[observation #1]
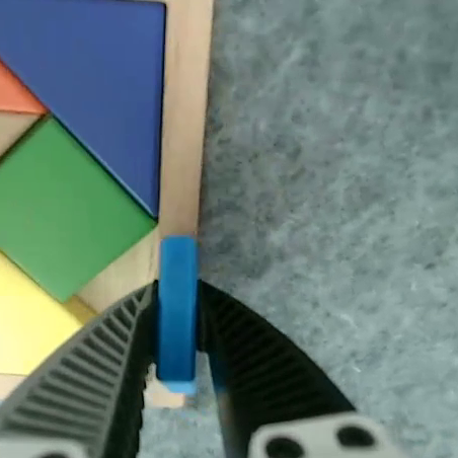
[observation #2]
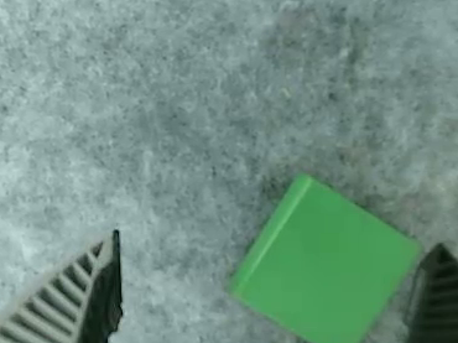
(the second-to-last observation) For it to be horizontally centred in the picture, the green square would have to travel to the right.
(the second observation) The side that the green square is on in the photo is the right.
